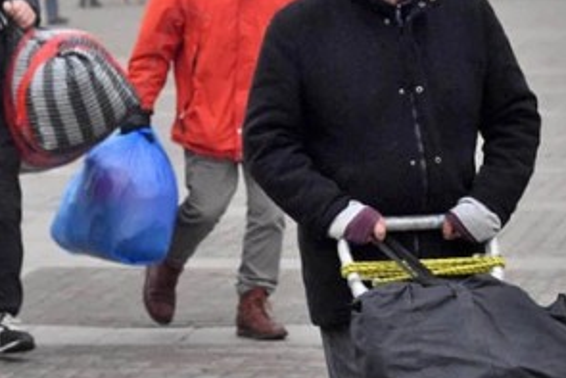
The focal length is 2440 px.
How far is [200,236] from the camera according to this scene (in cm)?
969

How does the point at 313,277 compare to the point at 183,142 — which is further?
the point at 183,142

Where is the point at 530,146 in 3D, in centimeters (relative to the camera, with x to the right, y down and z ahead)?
(56, -10, 552)

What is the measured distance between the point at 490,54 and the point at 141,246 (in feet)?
13.3

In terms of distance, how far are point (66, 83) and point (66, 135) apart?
0.19 meters

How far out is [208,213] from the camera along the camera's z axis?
9.57 meters

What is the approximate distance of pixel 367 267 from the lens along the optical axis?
17.0ft

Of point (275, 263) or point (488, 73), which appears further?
point (275, 263)

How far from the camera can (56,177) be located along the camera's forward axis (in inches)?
592

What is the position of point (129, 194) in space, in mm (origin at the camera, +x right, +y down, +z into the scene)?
(-586, 22, 9339)

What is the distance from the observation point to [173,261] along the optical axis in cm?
980

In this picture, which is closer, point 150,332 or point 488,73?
point 488,73

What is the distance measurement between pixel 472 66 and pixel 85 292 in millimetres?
5689

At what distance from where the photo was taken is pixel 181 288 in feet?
35.9

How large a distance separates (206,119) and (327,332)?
391 centimetres

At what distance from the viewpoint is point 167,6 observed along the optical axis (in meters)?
9.36

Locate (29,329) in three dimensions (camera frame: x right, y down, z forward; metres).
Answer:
(-1.04, 0.57, 10.04)

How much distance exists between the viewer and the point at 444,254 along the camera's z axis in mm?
5386

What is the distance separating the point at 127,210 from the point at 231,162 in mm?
480

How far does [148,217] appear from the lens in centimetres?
935

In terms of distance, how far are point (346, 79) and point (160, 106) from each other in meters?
13.7
